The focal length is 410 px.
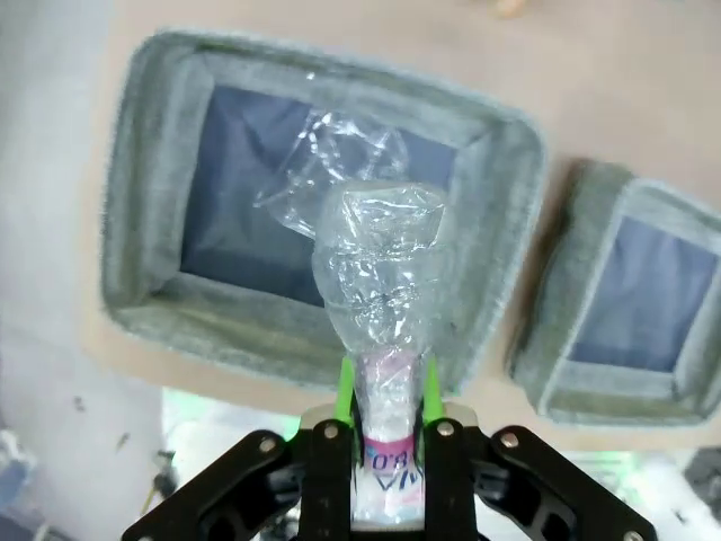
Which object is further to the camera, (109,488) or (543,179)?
(109,488)

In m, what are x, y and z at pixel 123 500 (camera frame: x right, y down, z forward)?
(-1.236, 1.144, 1.610)

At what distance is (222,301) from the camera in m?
0.341

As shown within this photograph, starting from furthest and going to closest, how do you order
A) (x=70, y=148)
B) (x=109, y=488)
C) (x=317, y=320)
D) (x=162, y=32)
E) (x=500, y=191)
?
(x=109, y=488)
(x=70, y=148)
(x=317, y=320)
(x=500, y=191)
(x=162, y=32)

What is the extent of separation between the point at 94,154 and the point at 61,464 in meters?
2.146

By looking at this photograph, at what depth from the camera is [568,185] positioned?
0.330 metres

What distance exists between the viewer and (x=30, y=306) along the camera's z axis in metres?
1.309

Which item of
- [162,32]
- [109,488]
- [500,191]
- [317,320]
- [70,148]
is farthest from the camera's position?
[109,488]

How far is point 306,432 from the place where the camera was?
0.112 metres

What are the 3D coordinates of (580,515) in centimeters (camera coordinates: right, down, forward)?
(4.7, 5.2, 7.1)

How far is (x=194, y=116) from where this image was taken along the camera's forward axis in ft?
0.961

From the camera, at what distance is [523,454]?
9.3 centimetres

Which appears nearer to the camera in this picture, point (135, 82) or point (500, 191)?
point (135, 82)

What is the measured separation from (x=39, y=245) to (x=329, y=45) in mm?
1555

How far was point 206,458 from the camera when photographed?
45.7cm

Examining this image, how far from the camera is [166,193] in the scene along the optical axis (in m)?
0.307

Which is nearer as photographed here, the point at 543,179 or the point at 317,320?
the point at 543,179

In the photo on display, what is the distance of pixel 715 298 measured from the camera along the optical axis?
35.8 cm

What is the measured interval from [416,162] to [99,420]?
182.7 cm

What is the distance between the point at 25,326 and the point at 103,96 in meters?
1.672

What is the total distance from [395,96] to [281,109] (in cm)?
9.0

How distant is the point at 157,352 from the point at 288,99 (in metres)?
0.268

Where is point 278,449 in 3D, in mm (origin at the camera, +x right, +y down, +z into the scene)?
(-23, 47, 103)
